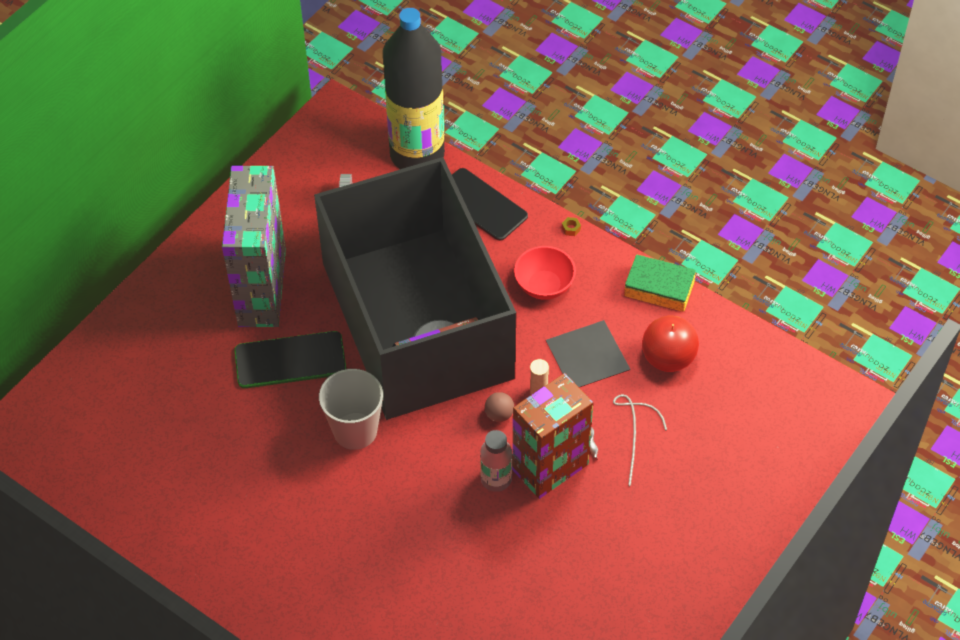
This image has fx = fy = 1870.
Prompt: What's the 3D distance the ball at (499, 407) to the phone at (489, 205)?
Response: Roughly 0.39 metres

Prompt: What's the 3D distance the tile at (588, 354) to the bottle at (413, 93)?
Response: Roughly 0.47 metres

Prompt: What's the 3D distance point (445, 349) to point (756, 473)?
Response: Roughly 0.47 metres

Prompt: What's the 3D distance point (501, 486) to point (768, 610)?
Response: Roughly 0.45 metres

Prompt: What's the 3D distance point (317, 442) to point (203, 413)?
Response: Roughly 0.17 metres

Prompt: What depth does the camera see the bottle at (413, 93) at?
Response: Roughly 2.81 metres

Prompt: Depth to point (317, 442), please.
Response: Roughly 2.69 metres

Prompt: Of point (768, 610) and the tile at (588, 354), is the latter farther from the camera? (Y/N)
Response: Y

